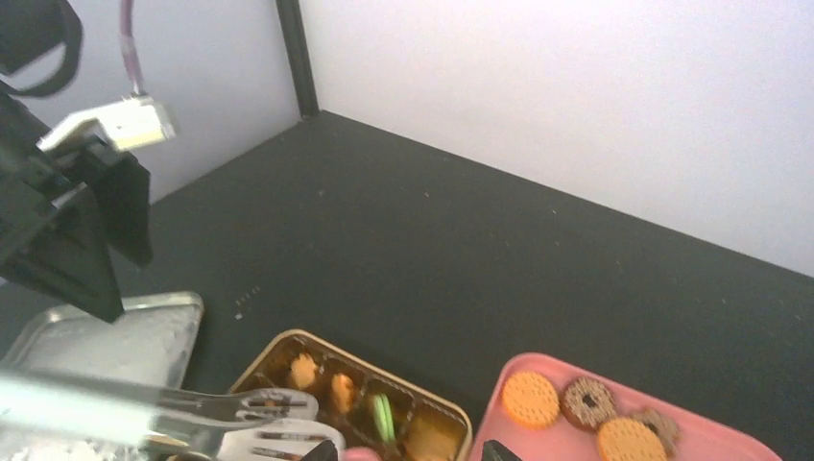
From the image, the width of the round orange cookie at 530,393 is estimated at 4.7 cm.
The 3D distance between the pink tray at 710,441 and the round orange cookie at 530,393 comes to 14.2 cm.
